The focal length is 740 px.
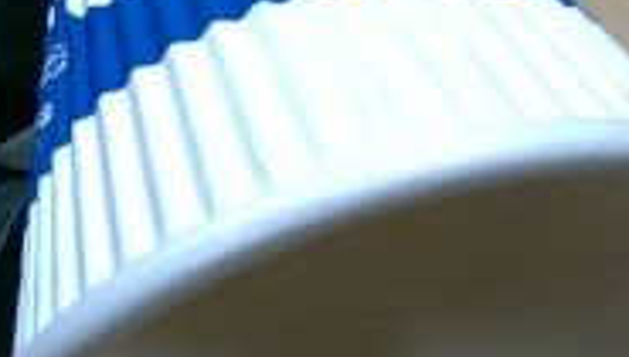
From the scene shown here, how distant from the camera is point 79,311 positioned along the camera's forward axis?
0.048 meters

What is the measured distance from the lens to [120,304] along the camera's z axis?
4.7cm

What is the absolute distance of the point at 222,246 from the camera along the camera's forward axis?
1.72 inches

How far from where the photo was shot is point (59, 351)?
1.92 inches

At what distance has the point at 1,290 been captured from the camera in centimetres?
7.1

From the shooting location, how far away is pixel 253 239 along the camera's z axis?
44mm
